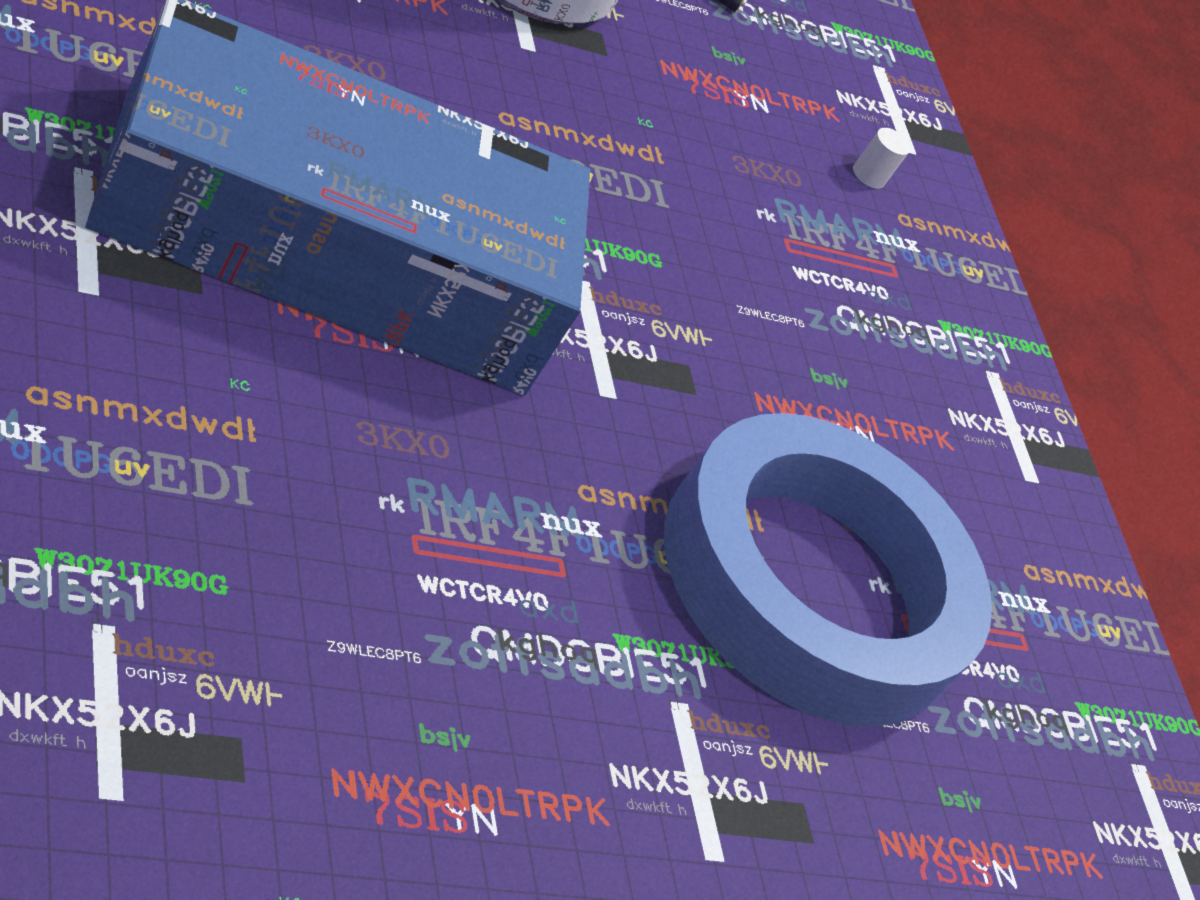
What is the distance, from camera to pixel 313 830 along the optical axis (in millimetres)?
619

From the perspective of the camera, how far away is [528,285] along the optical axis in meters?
0.738

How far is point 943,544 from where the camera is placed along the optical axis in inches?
30.76

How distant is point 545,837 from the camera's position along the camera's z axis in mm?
654

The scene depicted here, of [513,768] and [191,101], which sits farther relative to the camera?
[191,101]

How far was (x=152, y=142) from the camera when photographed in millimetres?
702

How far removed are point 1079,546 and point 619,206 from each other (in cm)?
21.2

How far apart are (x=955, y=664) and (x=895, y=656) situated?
0.077 feet

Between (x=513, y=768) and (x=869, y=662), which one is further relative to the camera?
(x=869, y=662)

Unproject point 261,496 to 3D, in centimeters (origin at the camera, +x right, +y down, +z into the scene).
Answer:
(-10.1, 1.4, 68.8)

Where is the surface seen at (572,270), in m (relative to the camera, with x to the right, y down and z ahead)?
(-0.009, -0.058, 0.753)

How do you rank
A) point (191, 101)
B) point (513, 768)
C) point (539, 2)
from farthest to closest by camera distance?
1. point (539, 2)
2. point (191, 101)
3. point (513, 768)

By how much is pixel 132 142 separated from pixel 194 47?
0.052 m

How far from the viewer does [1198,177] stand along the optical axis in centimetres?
255.7

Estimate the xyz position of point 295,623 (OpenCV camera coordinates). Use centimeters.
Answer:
(-8.7, 5.0, 66.3)

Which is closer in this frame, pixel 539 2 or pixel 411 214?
pixel 411 214

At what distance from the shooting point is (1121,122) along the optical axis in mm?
2558

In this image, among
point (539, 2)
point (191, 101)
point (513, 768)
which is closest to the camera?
point (513, 768)

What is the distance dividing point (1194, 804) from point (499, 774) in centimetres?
26.8

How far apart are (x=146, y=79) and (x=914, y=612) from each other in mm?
307

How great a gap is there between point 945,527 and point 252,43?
28.2cm

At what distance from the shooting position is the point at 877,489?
2.591ft

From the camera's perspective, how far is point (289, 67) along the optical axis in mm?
754
